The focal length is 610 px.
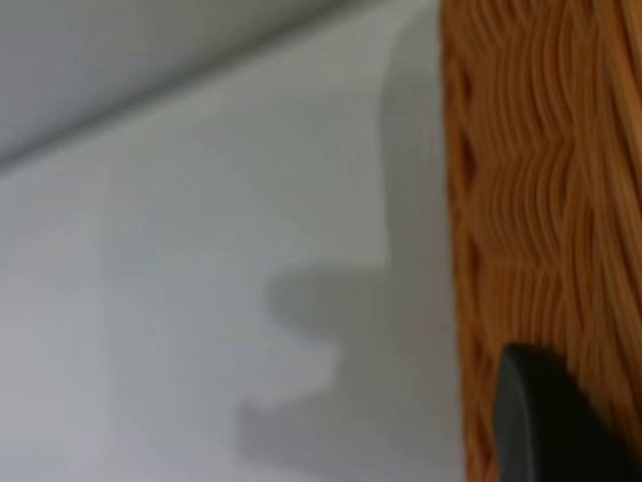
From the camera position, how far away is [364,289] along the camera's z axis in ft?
0.990

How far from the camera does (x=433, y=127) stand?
1.022 ft

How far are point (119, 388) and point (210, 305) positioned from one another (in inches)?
2.32

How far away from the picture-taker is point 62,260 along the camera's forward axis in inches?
12.34

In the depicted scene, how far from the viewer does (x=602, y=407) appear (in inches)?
3.99

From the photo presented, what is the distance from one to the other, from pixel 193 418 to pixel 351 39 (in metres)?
0.207

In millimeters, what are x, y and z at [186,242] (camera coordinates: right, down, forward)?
(-72, -3, 311)

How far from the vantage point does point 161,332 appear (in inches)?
12.02

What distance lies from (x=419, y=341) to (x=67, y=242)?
18.4 centimetres

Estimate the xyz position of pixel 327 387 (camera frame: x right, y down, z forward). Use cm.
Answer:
(0.0, 6.7, 29.6)

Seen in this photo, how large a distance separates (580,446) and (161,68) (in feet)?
0.972

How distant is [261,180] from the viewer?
0.314 m

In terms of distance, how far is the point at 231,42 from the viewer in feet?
1.084

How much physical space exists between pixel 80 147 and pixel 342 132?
13.7 cm

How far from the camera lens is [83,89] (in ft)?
1.071

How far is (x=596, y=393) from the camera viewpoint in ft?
0.341

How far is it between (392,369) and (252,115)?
5.78 inches

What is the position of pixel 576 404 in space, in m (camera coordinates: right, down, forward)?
(0.041, 0.026, 0.102)
